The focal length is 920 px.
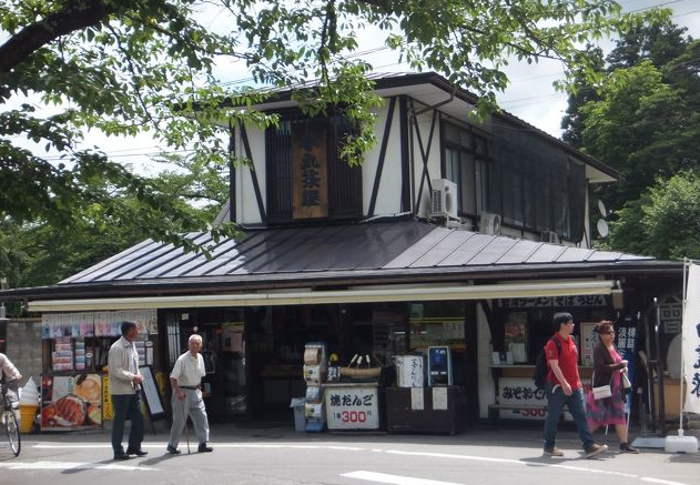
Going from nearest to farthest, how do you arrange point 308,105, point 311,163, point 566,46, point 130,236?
point 566,46
point 308,105
point 311,163
point 130,236

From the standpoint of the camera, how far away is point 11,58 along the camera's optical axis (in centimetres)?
942

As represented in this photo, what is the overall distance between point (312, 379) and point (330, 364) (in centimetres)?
47

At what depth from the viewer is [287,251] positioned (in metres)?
17.4

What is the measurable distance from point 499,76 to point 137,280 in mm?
8448

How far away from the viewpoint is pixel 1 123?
33.4 feet

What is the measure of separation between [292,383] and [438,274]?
5.27 meters

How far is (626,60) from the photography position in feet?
150

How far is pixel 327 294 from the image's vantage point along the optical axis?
15.2 metres

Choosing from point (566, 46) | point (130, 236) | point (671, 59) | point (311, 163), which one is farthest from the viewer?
point (671, 59)

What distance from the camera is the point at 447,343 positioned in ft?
53.9

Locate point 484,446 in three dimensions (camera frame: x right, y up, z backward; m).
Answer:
(1.91, -2.90, -13.04)

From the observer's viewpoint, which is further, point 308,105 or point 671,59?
point 671,59

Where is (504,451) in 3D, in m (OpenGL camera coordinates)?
(2.10, -2.85, -12.52)

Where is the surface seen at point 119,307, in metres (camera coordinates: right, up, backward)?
(-4.14, -1.18, -16.48)

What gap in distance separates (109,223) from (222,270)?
195 inches

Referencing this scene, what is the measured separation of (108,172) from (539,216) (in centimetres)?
1512

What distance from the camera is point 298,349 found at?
60.9 ft

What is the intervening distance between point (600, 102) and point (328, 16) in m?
32.9

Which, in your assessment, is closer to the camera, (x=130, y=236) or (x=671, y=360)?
(x=671, y=360)

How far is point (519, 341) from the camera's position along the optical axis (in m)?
16.0

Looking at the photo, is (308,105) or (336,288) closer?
(308,105)

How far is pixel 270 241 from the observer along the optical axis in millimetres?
18327
